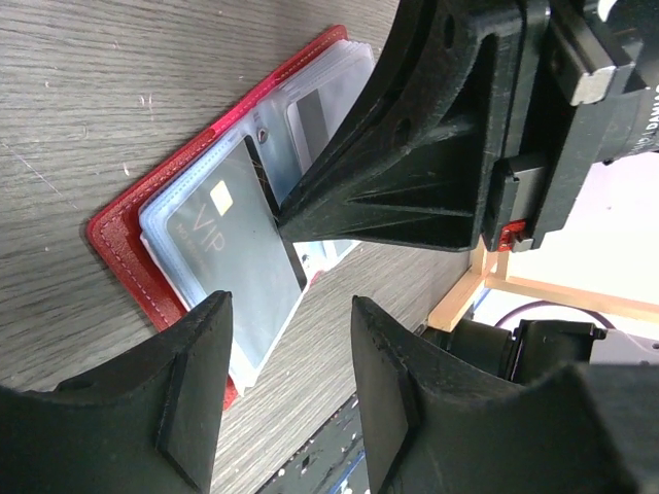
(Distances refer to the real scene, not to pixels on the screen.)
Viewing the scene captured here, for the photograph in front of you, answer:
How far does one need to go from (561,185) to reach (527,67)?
0.043 m

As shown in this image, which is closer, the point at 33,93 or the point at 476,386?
the point at 476,386

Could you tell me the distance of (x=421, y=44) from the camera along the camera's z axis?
0.136 meters

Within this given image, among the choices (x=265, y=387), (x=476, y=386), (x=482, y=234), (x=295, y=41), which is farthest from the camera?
(x=265, y=387)

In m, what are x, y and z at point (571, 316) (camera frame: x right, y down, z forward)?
(0.263, 0.076, 0.500)

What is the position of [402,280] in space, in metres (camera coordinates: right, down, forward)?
(0.058, 0.027, 0.363)

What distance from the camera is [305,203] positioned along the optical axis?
17.6 centimetres

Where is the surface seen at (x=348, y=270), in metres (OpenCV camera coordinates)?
(0.011, 0.014, 0.277)

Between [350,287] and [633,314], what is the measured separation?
34.5 centimetres

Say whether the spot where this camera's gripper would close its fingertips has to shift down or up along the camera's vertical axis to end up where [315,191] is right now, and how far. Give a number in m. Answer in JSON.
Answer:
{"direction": "up", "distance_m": 0.040}

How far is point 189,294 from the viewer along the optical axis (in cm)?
15.1

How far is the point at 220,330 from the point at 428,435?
75mm

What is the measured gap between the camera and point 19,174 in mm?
107

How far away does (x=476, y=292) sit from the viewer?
50.2 cm

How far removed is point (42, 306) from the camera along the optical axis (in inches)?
4.64

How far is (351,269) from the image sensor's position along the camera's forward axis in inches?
11.07

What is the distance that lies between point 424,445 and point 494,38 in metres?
0.087

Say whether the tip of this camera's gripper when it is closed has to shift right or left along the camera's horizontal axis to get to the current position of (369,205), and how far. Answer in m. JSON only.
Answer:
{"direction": "right", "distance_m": 0.028}

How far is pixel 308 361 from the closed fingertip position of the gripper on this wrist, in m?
0.116

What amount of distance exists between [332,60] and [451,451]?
0.625 feet

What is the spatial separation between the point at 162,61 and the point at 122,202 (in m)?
0.047

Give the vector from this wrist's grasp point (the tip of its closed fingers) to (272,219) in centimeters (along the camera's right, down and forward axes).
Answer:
(-1.1, -3.0, 3.8)

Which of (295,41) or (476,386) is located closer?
(476,386)

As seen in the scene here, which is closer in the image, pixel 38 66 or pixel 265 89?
pixel 38 66

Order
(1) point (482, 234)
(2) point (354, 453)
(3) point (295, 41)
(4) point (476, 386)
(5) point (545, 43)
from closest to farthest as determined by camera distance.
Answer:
(4) point (476, 386), (5) point (545, 43), (1) point (482, 234), (3) point (295, 41), (2) point (354, 453)

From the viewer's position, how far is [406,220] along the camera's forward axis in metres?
0.183

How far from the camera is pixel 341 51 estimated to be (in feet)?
0.710
